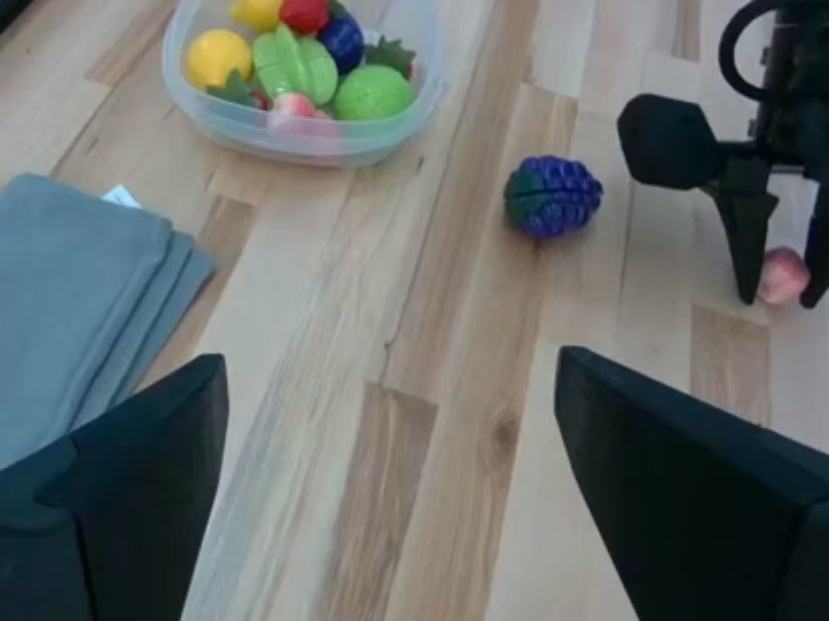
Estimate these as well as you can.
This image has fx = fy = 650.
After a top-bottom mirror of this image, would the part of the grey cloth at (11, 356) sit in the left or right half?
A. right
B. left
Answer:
B
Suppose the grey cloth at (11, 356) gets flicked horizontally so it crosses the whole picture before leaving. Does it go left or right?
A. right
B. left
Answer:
A
